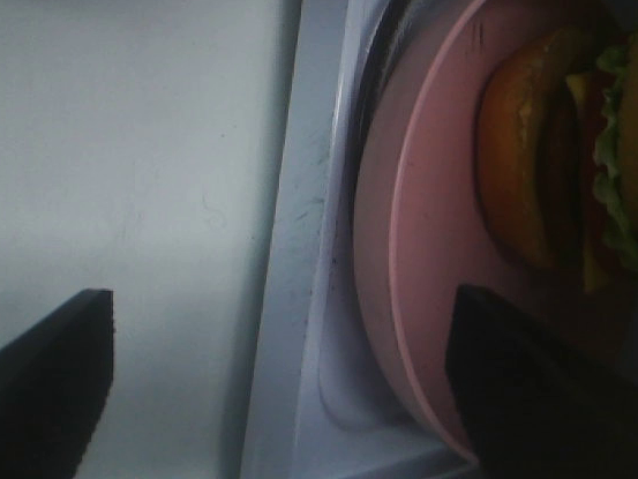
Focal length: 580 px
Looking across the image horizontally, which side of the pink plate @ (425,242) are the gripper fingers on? left
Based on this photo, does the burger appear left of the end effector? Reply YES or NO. NO
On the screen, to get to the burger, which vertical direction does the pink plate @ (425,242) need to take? up
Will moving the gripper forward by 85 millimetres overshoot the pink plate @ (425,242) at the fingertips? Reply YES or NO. NO
